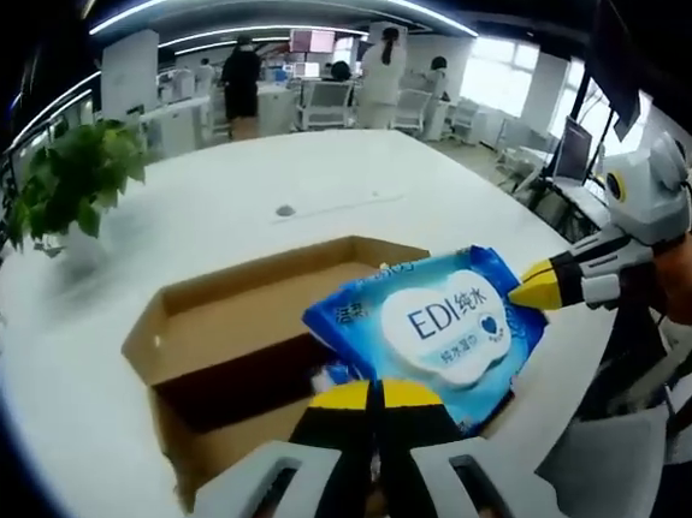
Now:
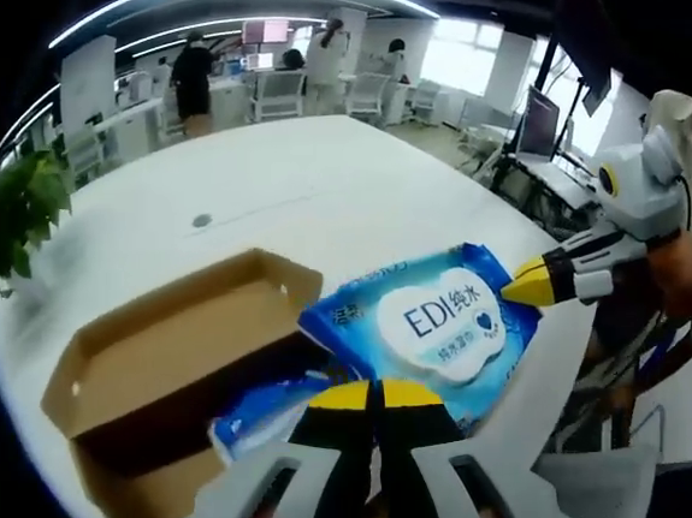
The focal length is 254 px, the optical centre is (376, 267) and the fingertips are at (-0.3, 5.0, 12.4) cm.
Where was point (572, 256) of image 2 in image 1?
[579, 260]
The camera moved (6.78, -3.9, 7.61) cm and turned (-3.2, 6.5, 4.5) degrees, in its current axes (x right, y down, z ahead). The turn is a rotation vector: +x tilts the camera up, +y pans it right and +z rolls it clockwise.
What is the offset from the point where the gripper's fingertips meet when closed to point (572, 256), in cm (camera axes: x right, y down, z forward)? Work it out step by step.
Match in image 1: (579, 260)
Lens distortion: too large to triangulate
Depth by eye ≈ 16.6 cm
Right of the camera ≈ 16.4 cm
Down from the camera ≈ -0.9 cm
Offset = (right, down, depth) - fingertips = (16.4, -0.9, 16.6) - (-0.3, 5.0, 12.4) = (16.7, -5.9, 4.2) cm
Would closing now pinch that exact spot? no
